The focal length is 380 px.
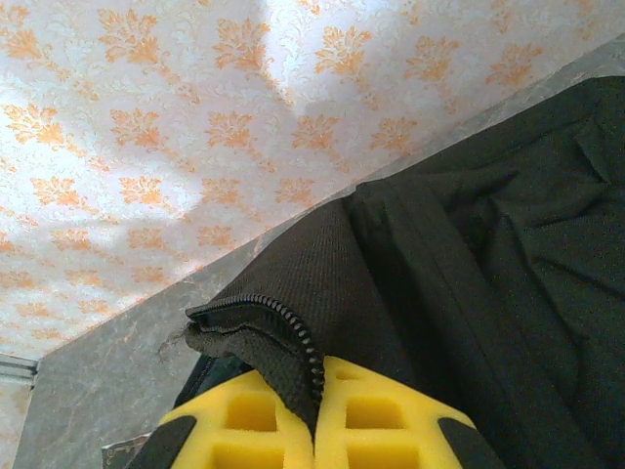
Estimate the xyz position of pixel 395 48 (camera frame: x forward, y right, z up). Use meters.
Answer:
(0.368, 0.077, 0.177)

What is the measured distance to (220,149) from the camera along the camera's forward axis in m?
0.432

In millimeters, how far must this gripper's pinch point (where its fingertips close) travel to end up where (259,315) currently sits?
22

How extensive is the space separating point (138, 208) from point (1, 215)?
0.158m

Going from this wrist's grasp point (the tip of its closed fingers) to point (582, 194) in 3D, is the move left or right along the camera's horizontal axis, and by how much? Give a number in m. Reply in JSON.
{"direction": "right", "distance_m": 0.204}

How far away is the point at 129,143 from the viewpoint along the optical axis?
0.408m

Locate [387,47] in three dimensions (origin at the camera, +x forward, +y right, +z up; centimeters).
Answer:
(36.5, 6.8, 17.7)

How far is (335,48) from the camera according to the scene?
0.359 m

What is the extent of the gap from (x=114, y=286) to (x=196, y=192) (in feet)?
0.854

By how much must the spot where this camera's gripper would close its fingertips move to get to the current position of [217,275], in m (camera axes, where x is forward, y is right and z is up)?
(0.475, -0.148, -0.030)

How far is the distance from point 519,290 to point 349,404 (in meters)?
0.248

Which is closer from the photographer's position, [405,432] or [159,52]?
[405,432]

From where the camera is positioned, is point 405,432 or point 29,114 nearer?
point 405,432

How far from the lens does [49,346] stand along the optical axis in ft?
2.429

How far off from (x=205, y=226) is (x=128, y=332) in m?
0.252

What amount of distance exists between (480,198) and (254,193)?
0.280 meters

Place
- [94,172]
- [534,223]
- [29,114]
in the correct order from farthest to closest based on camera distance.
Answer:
1. [94,172]
2. [29,114]
3. [534,223]

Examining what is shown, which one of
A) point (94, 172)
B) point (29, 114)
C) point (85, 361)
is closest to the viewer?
point (29, 114)

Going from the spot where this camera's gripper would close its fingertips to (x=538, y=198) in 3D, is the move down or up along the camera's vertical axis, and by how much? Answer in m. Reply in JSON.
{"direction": "up", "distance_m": 0.061}

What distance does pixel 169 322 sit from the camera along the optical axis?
57.8 cm

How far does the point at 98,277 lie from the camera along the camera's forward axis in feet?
1.929

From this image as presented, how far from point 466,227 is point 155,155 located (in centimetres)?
33.3

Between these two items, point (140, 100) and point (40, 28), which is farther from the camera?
point (140, 100)

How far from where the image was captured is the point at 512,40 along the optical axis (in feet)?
1.243

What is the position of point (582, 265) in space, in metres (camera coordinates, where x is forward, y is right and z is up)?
(0.263, 0.185, -0.024)

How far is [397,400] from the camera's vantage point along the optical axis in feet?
0.229

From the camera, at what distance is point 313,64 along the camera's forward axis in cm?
36.9
